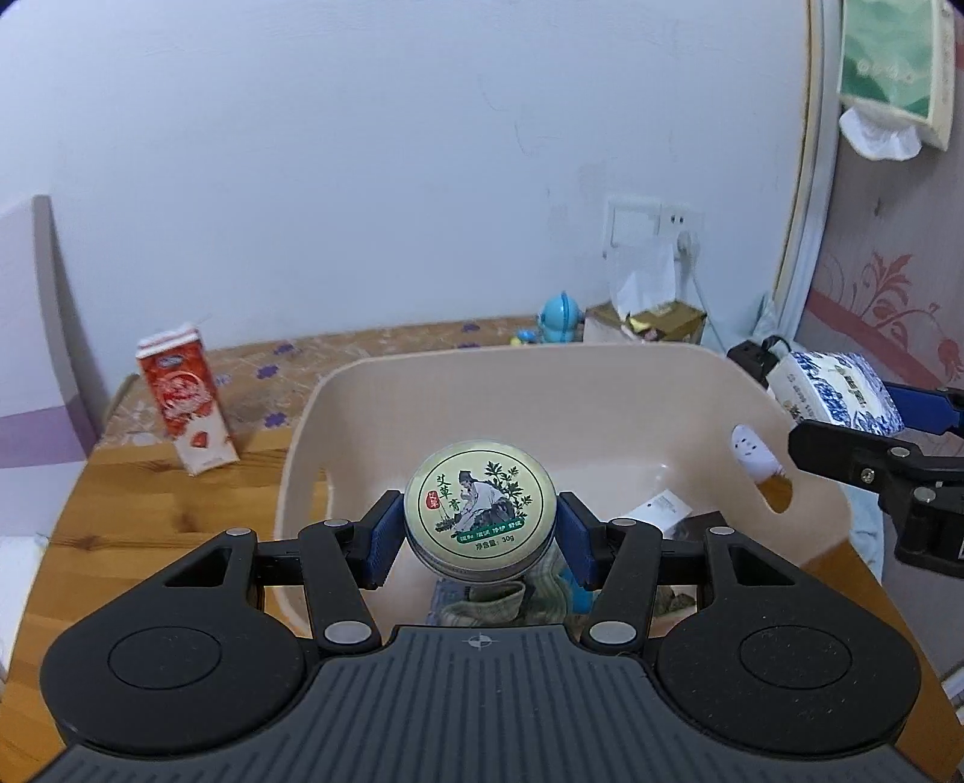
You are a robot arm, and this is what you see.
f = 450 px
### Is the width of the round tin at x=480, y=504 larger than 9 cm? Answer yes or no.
No.

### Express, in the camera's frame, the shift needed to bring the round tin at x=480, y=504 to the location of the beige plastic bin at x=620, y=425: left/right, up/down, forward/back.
11 cm right / 1 cm up / 22 cm forward.

